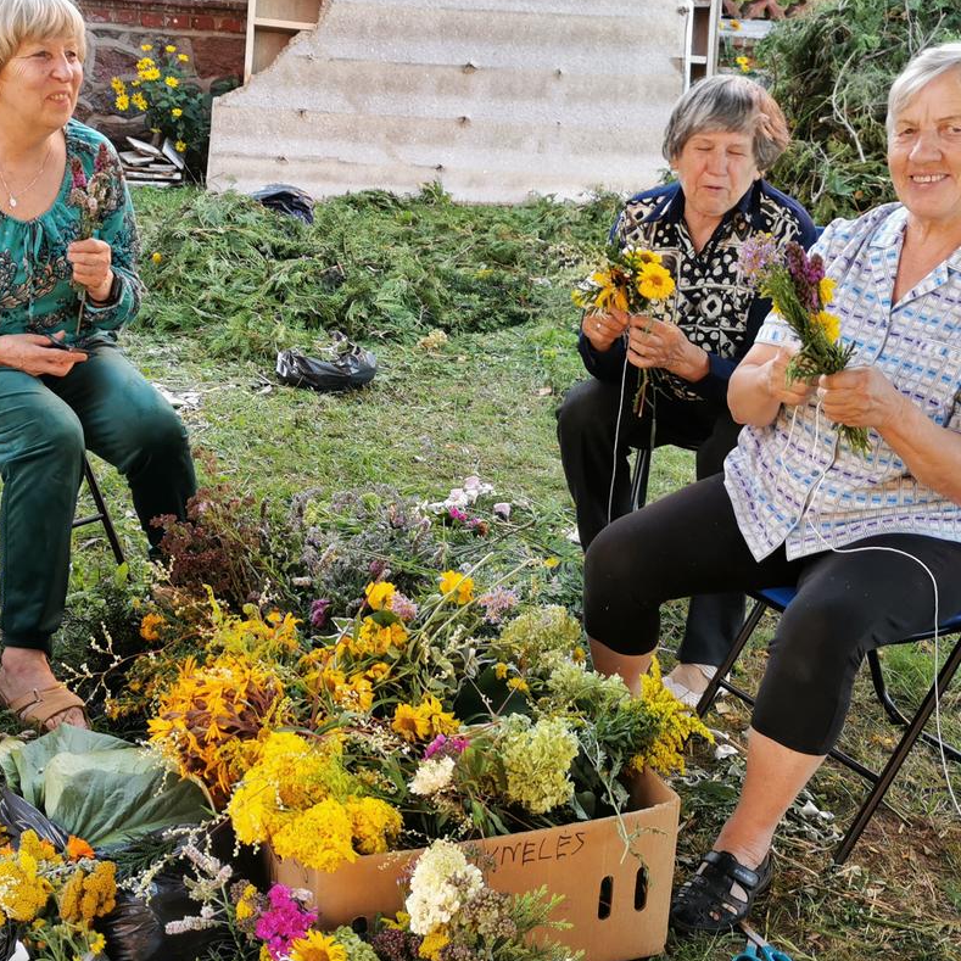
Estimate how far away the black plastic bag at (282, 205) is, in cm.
731.2
